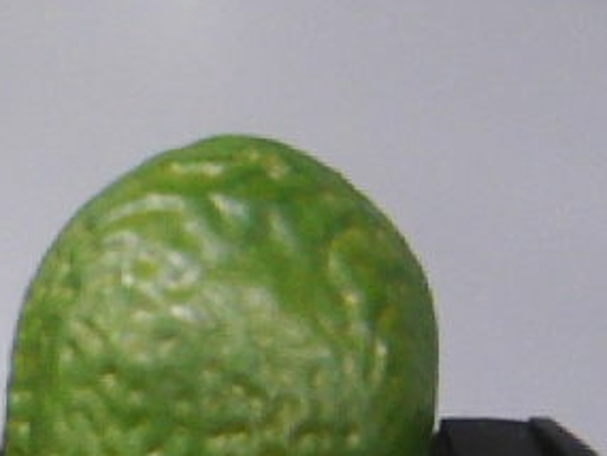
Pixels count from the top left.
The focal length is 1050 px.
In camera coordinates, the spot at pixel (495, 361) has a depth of 48 inches.
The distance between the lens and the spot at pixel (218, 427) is 4 inches.
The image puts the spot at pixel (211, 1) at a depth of 64 inches.
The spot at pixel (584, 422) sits 46 inches from the camera.
